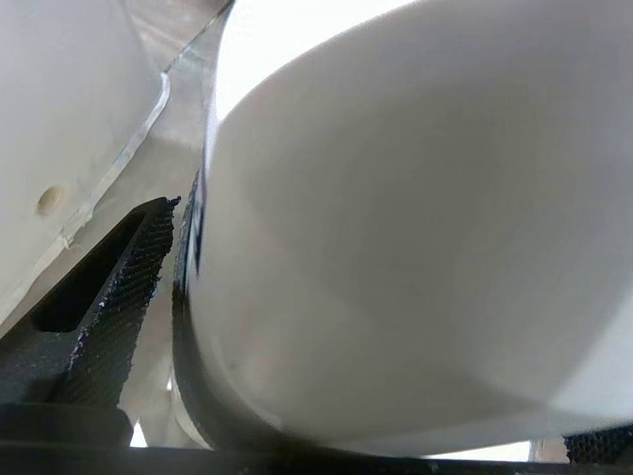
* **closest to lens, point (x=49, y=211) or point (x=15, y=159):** point (x=15, y=159)
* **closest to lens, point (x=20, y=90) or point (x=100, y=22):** point (x=20, y=90)
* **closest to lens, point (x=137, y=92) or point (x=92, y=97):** point (x=92, y=97)
